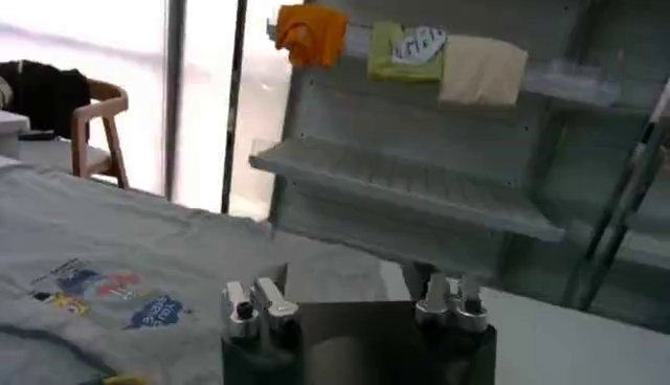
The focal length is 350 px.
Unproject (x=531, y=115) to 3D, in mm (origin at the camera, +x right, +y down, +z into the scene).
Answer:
(657, -285, 1178)

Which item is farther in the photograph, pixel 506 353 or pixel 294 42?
pixel 294 42

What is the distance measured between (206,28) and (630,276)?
6.437 feet

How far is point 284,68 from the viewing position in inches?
59.37

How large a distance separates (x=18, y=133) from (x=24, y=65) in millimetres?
1049

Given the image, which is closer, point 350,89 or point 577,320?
point 577,320

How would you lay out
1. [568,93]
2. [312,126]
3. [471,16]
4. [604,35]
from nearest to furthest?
[568,93]
[604,35]
[471,16]
[312,126]

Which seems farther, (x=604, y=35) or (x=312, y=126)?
(x=312, y=126)

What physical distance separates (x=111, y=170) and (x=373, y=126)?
46.54 inches

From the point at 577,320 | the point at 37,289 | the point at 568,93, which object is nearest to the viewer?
the point at 37,289

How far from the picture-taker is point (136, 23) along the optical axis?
1640 mm

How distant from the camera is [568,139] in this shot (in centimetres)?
110.5

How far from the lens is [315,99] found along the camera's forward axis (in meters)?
1.310

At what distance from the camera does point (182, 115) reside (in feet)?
5.583

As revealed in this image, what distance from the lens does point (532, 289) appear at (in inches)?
48.82

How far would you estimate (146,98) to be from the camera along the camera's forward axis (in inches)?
68.64

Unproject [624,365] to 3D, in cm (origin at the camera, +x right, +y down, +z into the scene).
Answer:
(28.8, 16.8, 34.7)

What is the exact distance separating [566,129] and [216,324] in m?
1.206

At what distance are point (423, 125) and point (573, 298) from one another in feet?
2.332

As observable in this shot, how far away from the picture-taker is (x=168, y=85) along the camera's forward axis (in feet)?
5.442

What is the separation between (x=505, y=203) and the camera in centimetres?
104.7

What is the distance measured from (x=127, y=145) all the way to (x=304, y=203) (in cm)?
112.6

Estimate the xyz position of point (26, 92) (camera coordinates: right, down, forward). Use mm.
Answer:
(-1312, -447, 1441)
